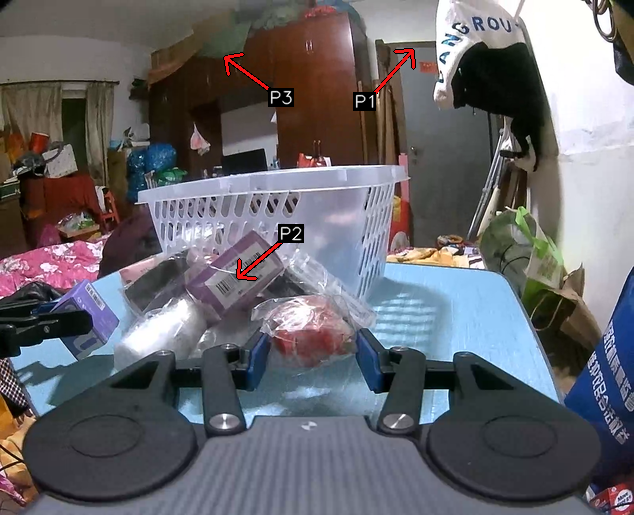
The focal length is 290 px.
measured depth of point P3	96.5 inches
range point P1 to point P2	113.7 inches
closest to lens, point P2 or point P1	point P2
